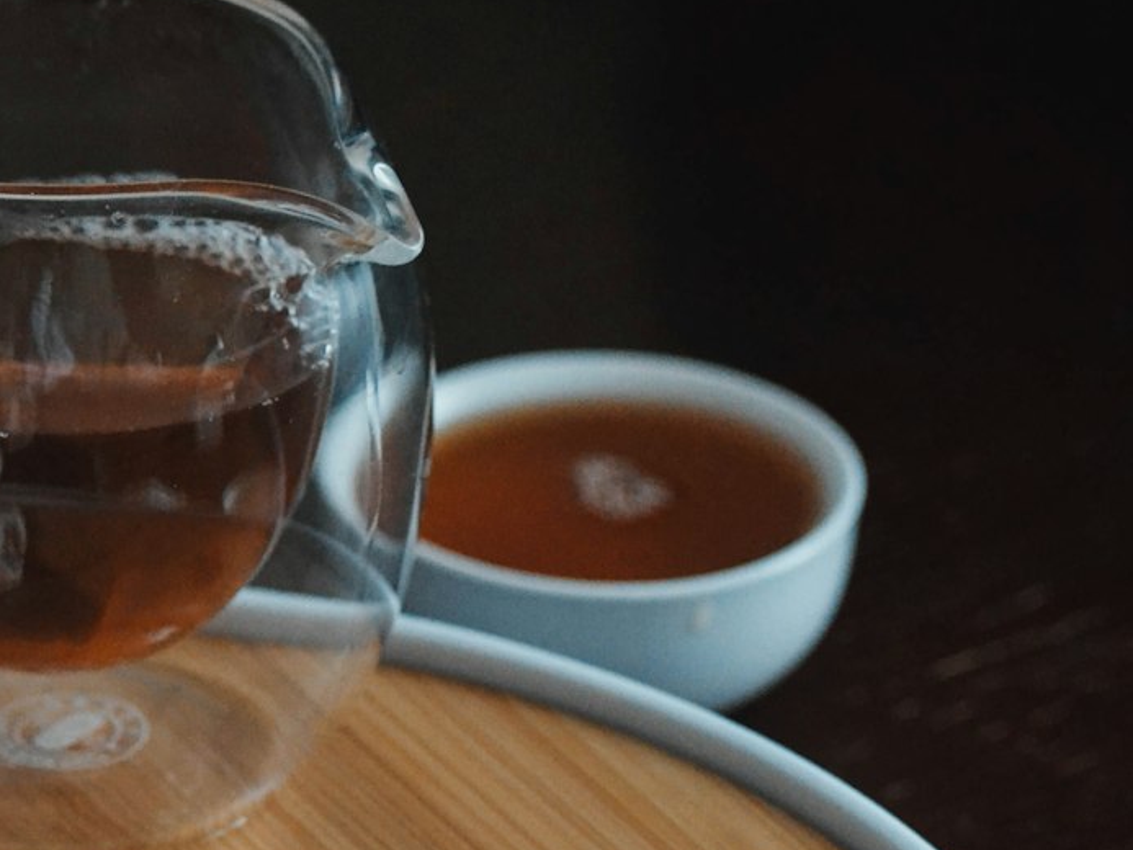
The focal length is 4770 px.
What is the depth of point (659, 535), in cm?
62.4
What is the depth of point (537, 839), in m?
0.550
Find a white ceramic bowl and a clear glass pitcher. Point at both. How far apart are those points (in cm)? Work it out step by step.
White ceramic bowl: at (656, 615), depth ≈ 59.3 cm
Clear glass pitcher: at (66, 394), depth ≈ 52.2 cm
Offset across the image ≈ 7.2 cm
Depth offset = 59.3 - 52.2 = 7.1 cm
Total distance = sqrt(offset across the image^2 + depth offset^2) = sqrt(7.2^2 + 7.1^2) = 10.1 cm
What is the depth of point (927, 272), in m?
0.736
